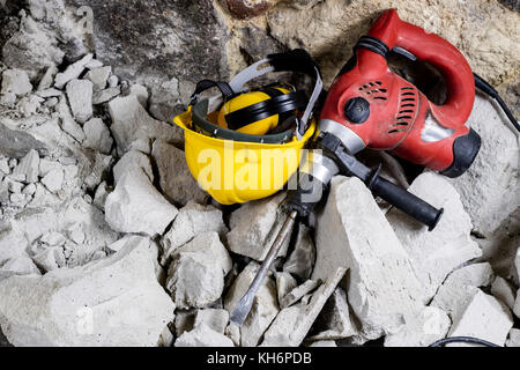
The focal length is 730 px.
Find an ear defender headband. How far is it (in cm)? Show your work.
Pixel: (261, 106)
Endpoints: (193, 123), (320, 81)
Apparent size = √((320 - 193)² + (123 - 81)²) = 134 px
True size ≈ 22.8 cm
Distance = focal length × true size / apparent size = 730 × 22.8 / 134 = 124.2 cm
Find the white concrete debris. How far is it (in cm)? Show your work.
Pixel: (366, 259)
Endpoints: (332, 180), (396, 328)
Apparent size = √((396 - 332)² + (328 - 180)²) = 161 px
True size ≈ 25.8 cm
Distance = focal length × true size / apparent size = 730 × 25.8 / 161 = 117.0 cm
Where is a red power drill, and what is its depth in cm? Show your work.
Pixel: (401, 102)
Endpoints: (351, 59), (475, 155)
Apparent size = √((475 - 351)² + (155 - 59)²) = 157 px
True size ≈ 27.3 cm
Distance = focal length × true size / apparent size = 730 × 27.3 / 157 = 126.9 cm
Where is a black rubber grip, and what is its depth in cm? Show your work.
Pixel: (406, 201)
Endpoints: (371, 180), (438, 221)
Apparent size = √((438 - 371)² + (221 - 180)²) = 79 px
True size ≈ 13.4 cm
Distance = focal length × true size / apparent size = 730 × 13.4 / 79 = 123.8 cm
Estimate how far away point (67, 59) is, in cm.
145.5
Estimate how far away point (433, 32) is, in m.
1.303
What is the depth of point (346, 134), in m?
1.246
